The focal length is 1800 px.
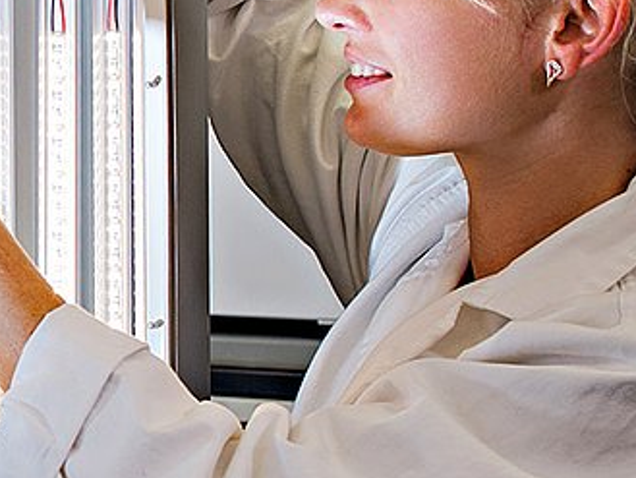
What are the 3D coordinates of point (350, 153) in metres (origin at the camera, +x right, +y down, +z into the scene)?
(0.03, -0.08, 1.72)

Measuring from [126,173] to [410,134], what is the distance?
217mm

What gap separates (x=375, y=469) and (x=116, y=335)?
20cm

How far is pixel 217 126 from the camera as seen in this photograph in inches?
68.8

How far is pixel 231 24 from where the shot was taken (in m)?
1.70

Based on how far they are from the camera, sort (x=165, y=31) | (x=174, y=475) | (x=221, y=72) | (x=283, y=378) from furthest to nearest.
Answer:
1. (x=283, y=378)
2. (x=221, y=72)
3. (x=165, y=31)
4. (x=174, y=475)

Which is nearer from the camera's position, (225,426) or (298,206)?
(225,426)

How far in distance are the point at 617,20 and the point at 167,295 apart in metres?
0.39

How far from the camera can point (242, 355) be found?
3.33 metres

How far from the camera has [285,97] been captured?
1.72 m

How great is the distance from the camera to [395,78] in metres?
1.33

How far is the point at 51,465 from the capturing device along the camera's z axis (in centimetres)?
116

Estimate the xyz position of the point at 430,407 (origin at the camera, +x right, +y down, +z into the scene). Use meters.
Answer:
(0.07, 0.11, 1.15)

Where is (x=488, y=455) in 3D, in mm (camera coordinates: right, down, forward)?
(105, 134, 1127)

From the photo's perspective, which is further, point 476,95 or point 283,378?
point 283,378

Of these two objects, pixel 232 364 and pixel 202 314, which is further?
pixel 232 364

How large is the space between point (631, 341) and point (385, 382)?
17cm

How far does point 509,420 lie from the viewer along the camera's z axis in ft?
3.75

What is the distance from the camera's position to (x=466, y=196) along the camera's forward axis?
1.55m

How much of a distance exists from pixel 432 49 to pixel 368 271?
500 mm

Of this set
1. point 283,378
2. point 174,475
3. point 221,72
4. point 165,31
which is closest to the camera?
point 174,475

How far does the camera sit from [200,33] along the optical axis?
1361 mm

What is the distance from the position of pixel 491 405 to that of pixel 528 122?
28 cm
